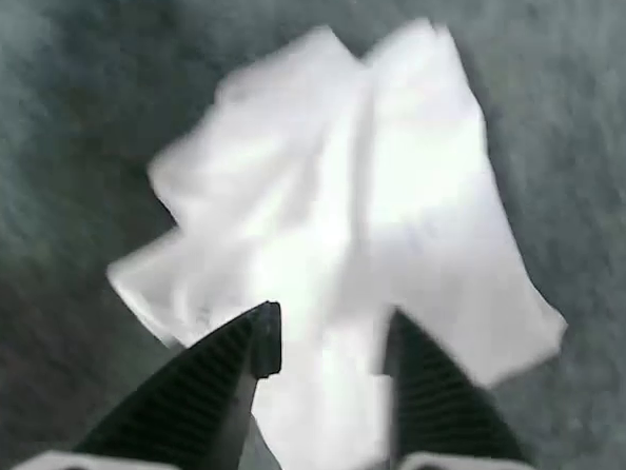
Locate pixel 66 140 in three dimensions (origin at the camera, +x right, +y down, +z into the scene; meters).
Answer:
(-0.108, -0.042, 0.209)

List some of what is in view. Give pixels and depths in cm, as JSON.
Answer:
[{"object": "white shirt", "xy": [337, 239], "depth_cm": 22.1}]

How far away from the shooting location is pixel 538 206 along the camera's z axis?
22.7 centimetres

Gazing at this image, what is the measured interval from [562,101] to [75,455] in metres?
0.225

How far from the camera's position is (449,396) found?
9.4 cm

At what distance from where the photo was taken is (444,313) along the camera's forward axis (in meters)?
0.237

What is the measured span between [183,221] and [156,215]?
13 mm

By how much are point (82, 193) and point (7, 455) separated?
5.66 inches

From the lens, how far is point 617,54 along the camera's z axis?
0.689 feet

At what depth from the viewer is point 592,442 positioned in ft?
0.845

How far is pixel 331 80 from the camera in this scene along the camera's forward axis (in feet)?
0.682

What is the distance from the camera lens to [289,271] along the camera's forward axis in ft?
0.735

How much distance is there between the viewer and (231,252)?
0.220m

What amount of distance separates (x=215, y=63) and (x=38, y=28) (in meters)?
0.075

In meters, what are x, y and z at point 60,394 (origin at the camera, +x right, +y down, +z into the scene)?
(-0.125, 0.079, 0.235)
